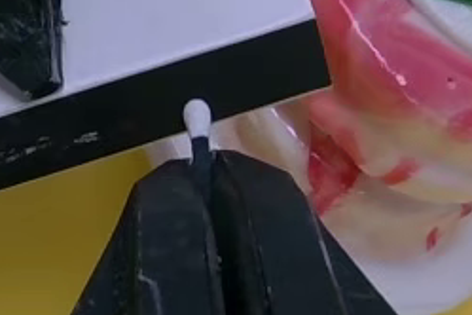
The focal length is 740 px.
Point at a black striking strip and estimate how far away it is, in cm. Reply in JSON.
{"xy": [59, 133], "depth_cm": 10.7}
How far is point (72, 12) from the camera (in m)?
0.108
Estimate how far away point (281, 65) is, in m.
0.108
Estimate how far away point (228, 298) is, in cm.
7.3
